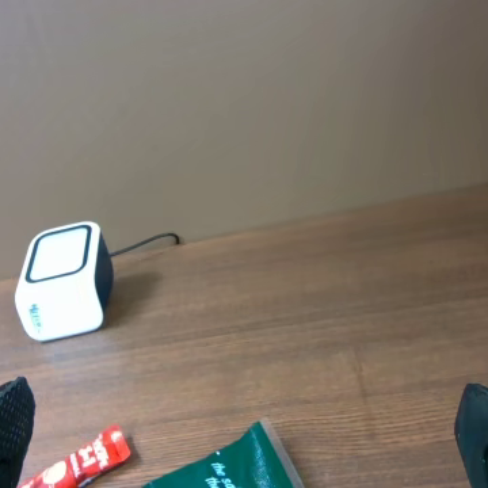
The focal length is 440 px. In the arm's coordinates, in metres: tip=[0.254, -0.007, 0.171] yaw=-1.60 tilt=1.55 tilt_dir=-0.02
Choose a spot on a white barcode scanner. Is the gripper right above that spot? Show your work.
White barcode scanner: pixel (67, 273)
Spot straight below the gripper: below the image
Error right in the image ≈ -0.223 m
Error up in the image ≈ 0.340 m
Image right, in the arm's axes = (cos(yaw), sin(yaw)) = (cos(-1.60), sin(-1.60)) = (-0.029, -1.000)
Image up, in the arm's axes = (-sin(yaw), cos(yaw)) = (1.000, -0.029)
Move = error right * image right + error up * image up = -0.223 * (-0.029, -1.000) + 0.340 * (1.000, -0.029) = (0.346, 0.213) m
New position = tip + move = (0.254, -0.007) + (0.346, 0.213) = (0.600, 0.206) m
Length of the move = sqrt(0.346^2 + 0.213^2) = 0.406 m
Lined up (within 0.02 m)? 0.406 >= 0.02, so no
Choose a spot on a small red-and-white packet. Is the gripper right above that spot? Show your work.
Small red-and-white packet: pixel (103, 454)
Spot straight below the gripper: below the image
Error right in the image ≈ -0.140 m
Error up in the image ≈ 0.143 m
Image right, in the arm's axes = (cos(yaw), sin(yaw)) = (cos(-1.60), sin(-1.60)) = (-0.029, -1.000)
Image up, in the arm's axes = (-sin(yaw), cos(yaw)) = (1.000, -0.029)
Move = error right * image right + error up * image up = -0.140 * (-0.029, -1.000) + 0.143 * (1.000, -0.029) = (0.147, 0.136) m
New position = tip + move = (0.254, -0.007) + (0.147, 0.136) = (0.401, 0.129) m
Length of the move = sqrt(0.147^2 + 0.136^2) = 0.200 m
Lined up (within 0.02 m)? 0.200 >= 0.02, so no
